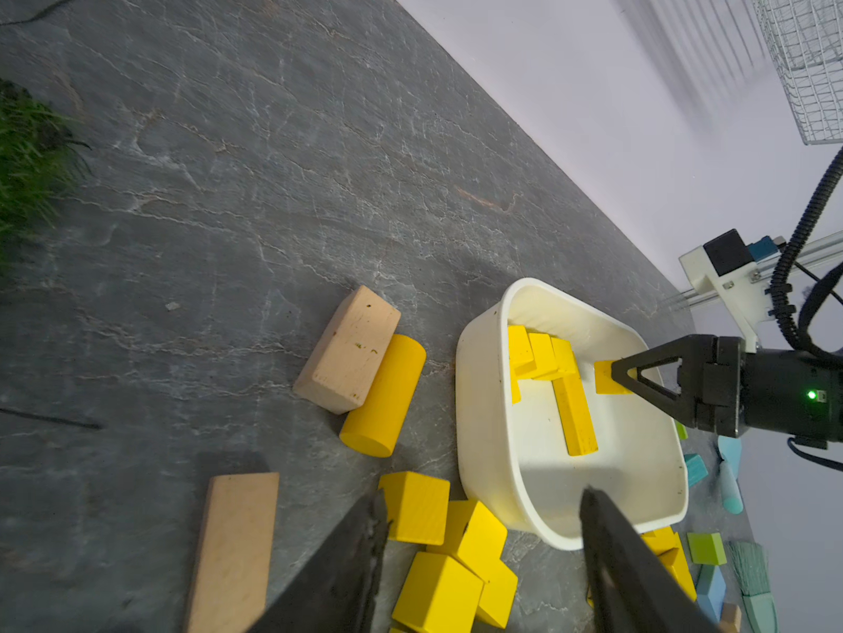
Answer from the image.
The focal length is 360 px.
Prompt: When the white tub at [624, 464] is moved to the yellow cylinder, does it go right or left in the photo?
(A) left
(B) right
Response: (A)

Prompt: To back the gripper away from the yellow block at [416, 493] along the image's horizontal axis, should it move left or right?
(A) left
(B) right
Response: (B)

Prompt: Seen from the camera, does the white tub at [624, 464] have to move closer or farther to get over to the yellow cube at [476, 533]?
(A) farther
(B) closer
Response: (B)

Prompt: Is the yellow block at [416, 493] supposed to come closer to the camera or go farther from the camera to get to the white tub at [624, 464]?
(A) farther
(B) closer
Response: (A)

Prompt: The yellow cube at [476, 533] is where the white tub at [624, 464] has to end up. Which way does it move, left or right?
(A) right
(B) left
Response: (B)

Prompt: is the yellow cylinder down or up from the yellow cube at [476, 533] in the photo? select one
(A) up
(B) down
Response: (A)

